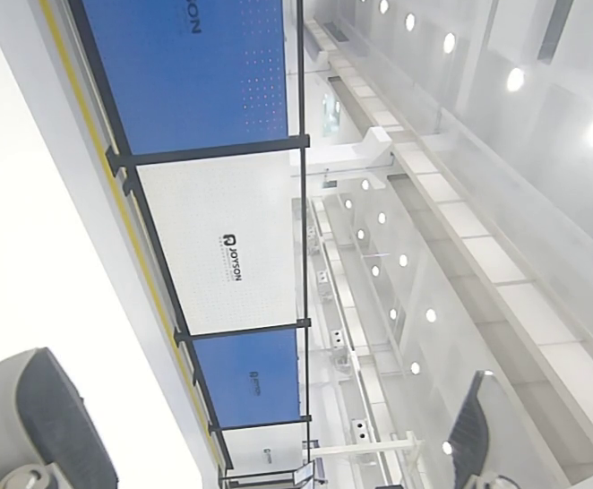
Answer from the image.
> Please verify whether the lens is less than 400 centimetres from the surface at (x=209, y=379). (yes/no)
yes
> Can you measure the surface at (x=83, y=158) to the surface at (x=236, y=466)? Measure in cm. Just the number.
231.9
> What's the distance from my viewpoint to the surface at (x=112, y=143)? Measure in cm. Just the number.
176.5
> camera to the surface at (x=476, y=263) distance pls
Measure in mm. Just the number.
4034
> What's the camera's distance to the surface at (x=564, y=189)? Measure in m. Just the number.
3.525
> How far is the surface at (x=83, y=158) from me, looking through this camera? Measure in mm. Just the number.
1541
